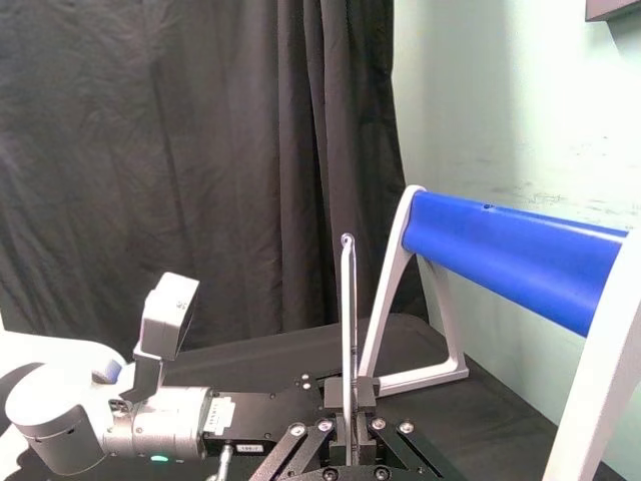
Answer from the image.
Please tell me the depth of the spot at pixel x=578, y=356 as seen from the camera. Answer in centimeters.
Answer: Roughly 73.9 centimeters from the viewpoint.
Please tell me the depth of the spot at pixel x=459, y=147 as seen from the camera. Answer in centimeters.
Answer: Roughly 100.9 centimeters from the viewpoint.
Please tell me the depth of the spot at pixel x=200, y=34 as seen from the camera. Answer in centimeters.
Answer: Roughly 105.4 centimeters from the viewpoint.
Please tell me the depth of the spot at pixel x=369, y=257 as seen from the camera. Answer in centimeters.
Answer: Roughly 95.0 centimeters from the viewpoint.
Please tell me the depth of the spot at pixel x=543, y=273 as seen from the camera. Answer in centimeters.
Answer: Roughly 28.0 centimeters from the viewpoint.
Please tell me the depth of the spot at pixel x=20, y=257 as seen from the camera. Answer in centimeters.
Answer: Roughly 124.5 centimeters from the viewpoint.
